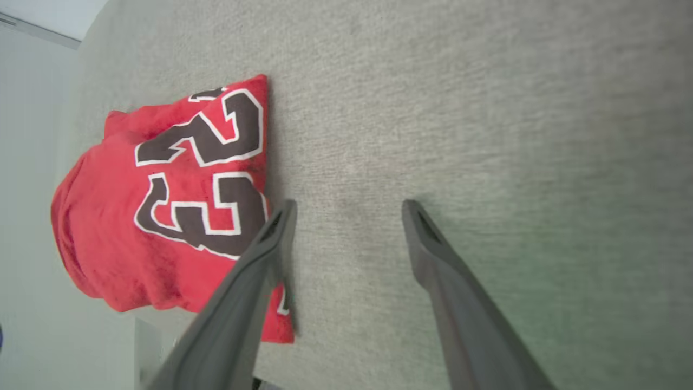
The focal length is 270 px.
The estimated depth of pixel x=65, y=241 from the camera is 20.1 centimeters.
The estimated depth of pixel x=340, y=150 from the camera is 12.4 centimeters.
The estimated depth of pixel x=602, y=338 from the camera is 7.9 centimeters.
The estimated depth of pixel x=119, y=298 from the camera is 18.2 centimeters.
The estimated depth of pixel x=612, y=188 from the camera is 7.7 centimeters.
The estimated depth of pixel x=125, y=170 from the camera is 15.4 centimeters.
